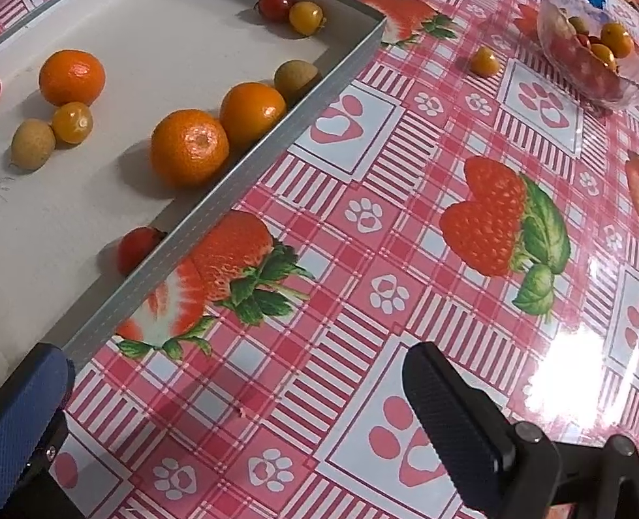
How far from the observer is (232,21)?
9.54 inches

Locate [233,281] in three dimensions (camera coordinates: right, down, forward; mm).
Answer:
(-39, 10, 182)

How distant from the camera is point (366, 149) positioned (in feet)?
0.712

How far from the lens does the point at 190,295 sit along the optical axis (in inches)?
6.94

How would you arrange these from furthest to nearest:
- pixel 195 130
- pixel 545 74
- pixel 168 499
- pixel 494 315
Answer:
pixel 545 74, pixel 494 315, pixel 195 130, pixel 168 499

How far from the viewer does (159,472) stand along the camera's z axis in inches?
5.70

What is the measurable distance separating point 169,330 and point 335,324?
7.5 cm

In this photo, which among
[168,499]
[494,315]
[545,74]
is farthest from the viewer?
[545,74]

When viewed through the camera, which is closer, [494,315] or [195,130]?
[195,130]

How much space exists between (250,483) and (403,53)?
27.4 cm

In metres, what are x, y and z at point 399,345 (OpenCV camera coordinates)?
(0.038, 0.040, 0.181)

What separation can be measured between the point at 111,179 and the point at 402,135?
16.5cm

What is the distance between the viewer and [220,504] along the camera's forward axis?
0.474ft

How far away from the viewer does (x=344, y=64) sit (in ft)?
0.646

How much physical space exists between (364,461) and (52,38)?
33.8cm

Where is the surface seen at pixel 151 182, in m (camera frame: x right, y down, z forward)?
(-0.085, -0.039, 0.188)

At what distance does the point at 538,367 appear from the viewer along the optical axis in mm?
185

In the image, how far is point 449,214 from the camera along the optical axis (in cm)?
20.9

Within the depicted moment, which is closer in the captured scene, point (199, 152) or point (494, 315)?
point (199, 152)

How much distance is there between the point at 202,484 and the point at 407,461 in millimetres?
90

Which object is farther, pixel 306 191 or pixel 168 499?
pixel 306 191

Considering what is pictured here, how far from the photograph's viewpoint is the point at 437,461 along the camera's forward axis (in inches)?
6.44

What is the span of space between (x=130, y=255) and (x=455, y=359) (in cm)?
15.6
